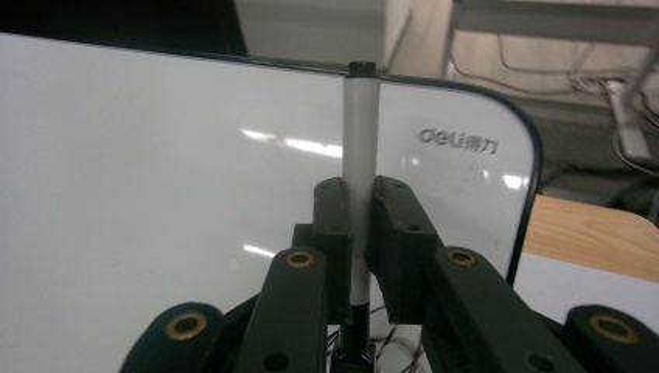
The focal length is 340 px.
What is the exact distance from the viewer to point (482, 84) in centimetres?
163.3

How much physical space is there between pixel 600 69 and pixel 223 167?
2.045 m

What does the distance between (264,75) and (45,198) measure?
15.7 cm

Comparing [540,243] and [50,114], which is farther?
[540,243]

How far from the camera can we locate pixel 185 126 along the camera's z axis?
0.174 metres

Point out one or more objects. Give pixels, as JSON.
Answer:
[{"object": "white marker pen", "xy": [358, 123]}]

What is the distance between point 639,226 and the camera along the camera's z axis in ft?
1.193

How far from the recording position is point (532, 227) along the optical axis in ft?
1.221

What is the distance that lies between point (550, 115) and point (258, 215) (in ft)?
5.448

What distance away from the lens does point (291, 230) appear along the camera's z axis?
0.509ft

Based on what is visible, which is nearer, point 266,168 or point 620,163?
point 266,168

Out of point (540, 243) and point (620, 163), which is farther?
point (620, 163)

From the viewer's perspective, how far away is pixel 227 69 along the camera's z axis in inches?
6.61

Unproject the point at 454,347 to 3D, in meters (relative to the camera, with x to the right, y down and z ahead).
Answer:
(0.024, 0.031, 0.064)

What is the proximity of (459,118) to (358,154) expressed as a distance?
63mm

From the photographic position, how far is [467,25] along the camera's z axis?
147.0 centimetres

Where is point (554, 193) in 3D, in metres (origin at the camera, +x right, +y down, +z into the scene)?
(0.805, 0.027, 1.199)

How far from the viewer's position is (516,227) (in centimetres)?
12.9
